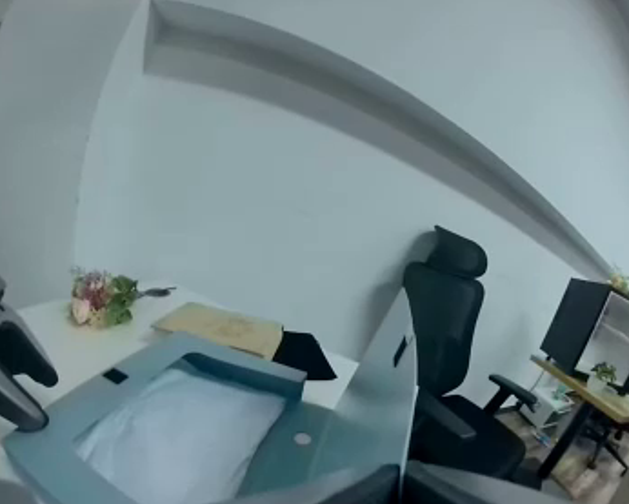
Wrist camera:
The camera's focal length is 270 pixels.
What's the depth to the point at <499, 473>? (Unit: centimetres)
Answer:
about 59.0 centimeters
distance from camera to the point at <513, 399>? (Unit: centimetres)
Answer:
about 153.6 centimeters
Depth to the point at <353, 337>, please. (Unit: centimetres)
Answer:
about 107.9 centimeters
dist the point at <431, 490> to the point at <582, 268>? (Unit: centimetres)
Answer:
about 237.7 centimeters
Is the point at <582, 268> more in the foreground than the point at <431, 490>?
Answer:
nope
